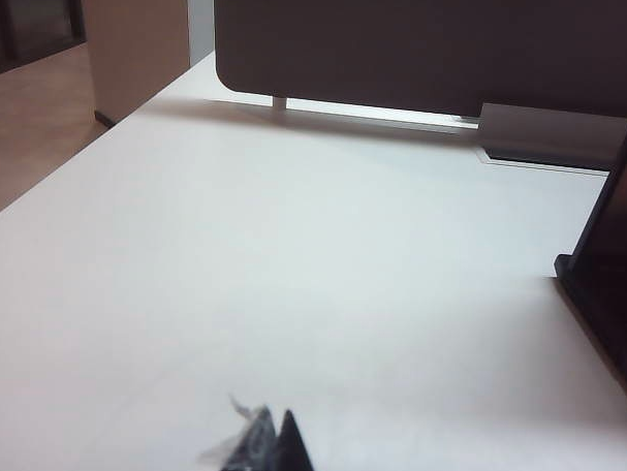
**how far between the spot at pixel (187,178) and the spot at pixel (106,180)
Give it in metres. Return JSON.**
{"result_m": 0.08}

**Quick one: depth of the spot at pixel (74,70) (metres)? Return JSON.**
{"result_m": 3.74}

**Work out how far the spot at pixel (106,180) is from the camera's viewpoint. Give it in metres. Return JSON.**
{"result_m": 0.51}

**Work out which of the spot at pixel (261,134) and the spot at pixel (251,194) is closer to the camera. Return JSON.**
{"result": "spot at pixel (251,194)"}

**Let me know how far beyond the spot at pixel (187,178) the spot at pixel (555,93) sits along the viewing direction. Give it in metres. Return JSON.**
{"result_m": 0.19}

**distance camera the spot at pixel (26,139)
Give it in metres. Return JSON.**
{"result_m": 2.50}

